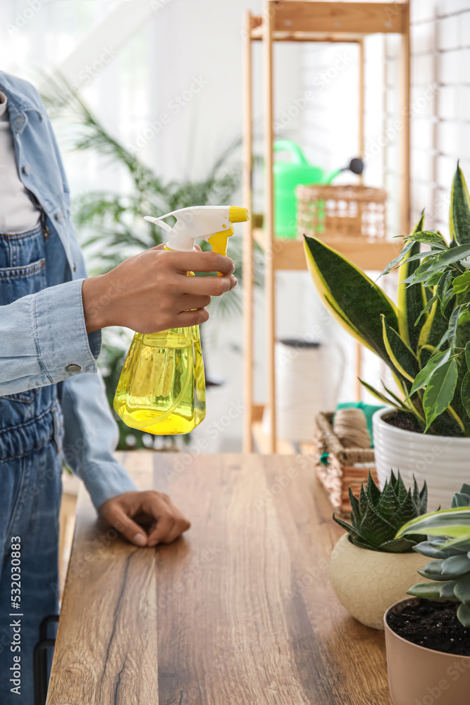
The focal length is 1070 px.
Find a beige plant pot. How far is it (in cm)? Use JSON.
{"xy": [372, 579], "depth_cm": 114.2}
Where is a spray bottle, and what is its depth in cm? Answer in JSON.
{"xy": [173, 350], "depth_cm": 111.7}
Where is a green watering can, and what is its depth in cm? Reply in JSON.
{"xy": [293, 180], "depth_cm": 242.4}
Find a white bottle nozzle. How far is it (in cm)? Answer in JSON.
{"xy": [201, 225], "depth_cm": 104.6}
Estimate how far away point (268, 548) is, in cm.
136.1
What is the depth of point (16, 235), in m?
1.42
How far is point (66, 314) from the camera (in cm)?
110.4
